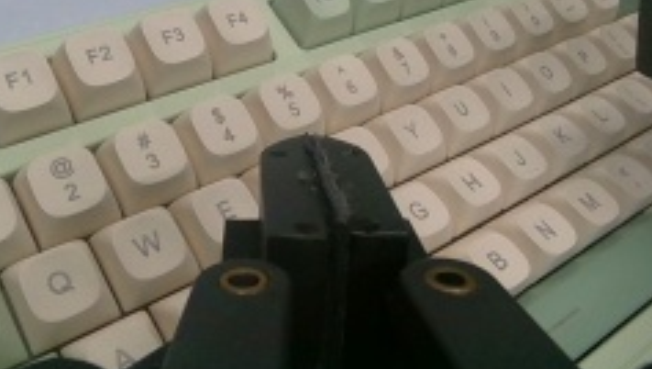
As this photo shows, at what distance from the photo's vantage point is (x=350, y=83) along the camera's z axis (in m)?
0.156

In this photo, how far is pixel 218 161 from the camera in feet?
0.438

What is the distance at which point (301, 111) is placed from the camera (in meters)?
0.147

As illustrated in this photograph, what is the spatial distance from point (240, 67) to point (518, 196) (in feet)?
0.261

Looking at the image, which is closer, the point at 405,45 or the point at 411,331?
the point at 411,331

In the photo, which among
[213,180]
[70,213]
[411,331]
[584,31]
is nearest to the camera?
[411,331]

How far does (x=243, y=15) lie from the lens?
153mm

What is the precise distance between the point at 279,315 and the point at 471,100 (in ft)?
0.391

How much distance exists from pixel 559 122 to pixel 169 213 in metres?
0.116

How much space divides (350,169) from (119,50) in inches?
2.90

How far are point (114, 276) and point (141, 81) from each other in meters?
0.049

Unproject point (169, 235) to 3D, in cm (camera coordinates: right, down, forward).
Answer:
(-3.3, 1.1, 12.1)

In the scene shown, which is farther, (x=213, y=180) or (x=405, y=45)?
(x=405, y=45)

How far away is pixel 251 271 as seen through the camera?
0.075 meters

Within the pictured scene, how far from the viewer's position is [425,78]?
0.167m

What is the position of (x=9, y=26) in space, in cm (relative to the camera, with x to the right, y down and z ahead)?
(-10.0, -5.0, 17.8)

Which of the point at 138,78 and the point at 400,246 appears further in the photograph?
the point at 138,78

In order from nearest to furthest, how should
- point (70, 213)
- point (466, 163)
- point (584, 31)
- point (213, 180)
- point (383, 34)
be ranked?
point (70, 213) < point (213, 180) < point (466, 163) < point (383, 34) < point (584, 31)

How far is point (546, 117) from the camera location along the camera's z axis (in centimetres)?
18.1

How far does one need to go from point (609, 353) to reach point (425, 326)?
0.101m

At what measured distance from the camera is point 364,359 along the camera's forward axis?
82mm

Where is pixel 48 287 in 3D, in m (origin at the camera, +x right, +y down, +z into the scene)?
(-0.052, 0.020, 0.107)

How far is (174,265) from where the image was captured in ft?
0.388
